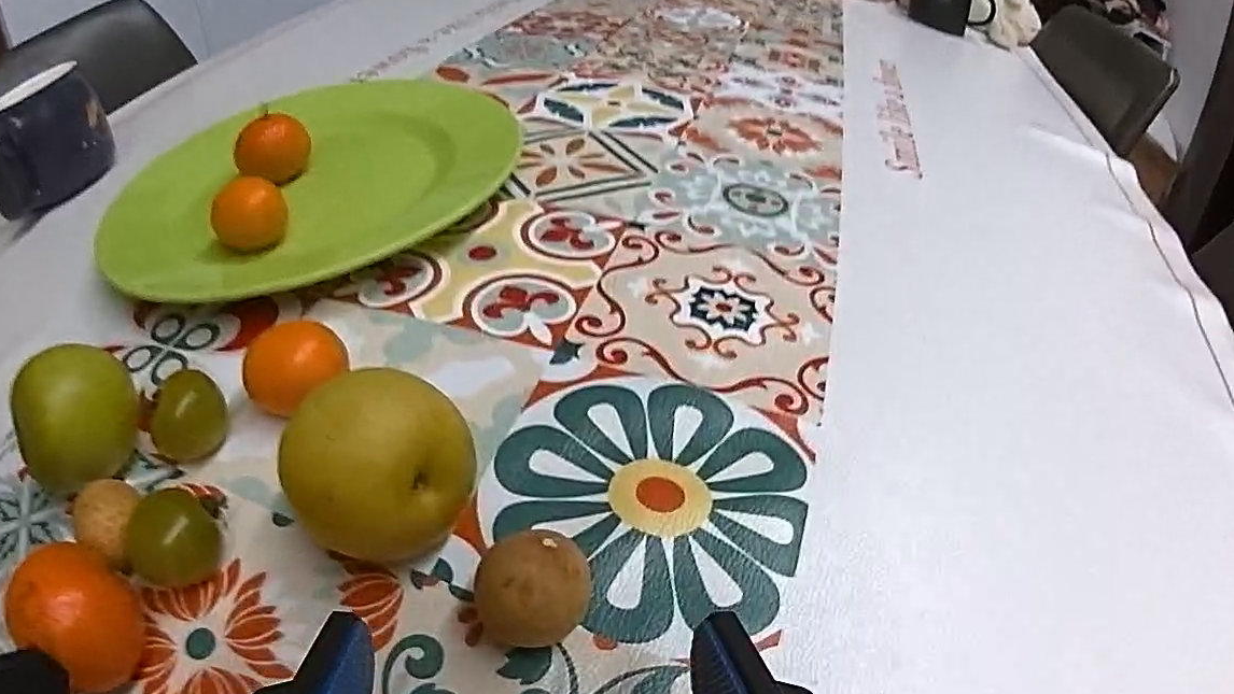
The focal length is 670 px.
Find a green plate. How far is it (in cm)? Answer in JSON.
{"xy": [405, 154], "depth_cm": 31.7}
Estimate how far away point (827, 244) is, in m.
0.268
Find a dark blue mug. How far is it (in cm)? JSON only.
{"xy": [52, 144], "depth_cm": 31.7}
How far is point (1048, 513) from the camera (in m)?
0.175
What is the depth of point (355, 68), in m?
0.446
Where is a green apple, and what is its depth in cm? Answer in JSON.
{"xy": [375, 455], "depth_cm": 14.8}
